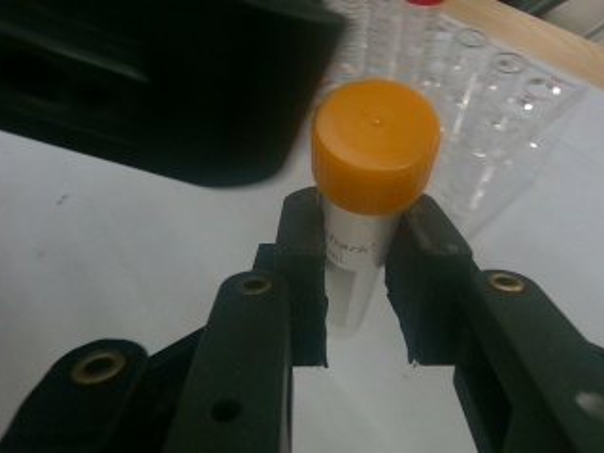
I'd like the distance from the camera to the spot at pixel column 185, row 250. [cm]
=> roughly 24.4 centimeters
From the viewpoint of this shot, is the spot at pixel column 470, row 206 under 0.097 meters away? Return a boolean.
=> false
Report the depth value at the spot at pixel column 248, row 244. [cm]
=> roughly 24.4 centimeters
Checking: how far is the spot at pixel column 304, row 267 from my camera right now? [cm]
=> roughly 7.4 centimeters
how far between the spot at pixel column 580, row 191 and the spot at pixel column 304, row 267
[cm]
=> roughly 25.7 centimeters
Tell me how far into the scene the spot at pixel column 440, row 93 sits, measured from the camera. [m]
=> roughly 0.205 meters
